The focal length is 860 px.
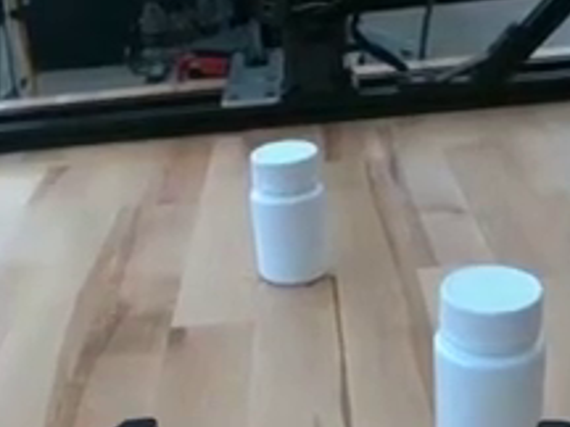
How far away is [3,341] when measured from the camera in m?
0.432

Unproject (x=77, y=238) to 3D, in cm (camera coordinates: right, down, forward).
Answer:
(-12.9, 1.6, 53.3)

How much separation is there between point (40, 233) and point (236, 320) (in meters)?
0.183

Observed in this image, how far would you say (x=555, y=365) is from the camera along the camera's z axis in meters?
0.362

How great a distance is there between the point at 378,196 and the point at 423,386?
0.628ft

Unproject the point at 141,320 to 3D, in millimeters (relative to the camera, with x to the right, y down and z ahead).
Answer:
(-74, 55, 434)

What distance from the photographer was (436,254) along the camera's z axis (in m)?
0.460

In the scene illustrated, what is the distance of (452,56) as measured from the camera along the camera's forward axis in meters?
0.796

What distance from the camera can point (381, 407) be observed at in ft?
1.156

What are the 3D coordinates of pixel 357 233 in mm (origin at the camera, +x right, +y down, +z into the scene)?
(41, 12, 490)

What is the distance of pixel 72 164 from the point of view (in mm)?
650

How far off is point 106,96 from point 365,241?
34.2cm

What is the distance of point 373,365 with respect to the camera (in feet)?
1.236

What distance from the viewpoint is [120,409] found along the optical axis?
0.371 meters

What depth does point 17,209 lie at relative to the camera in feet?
1.914
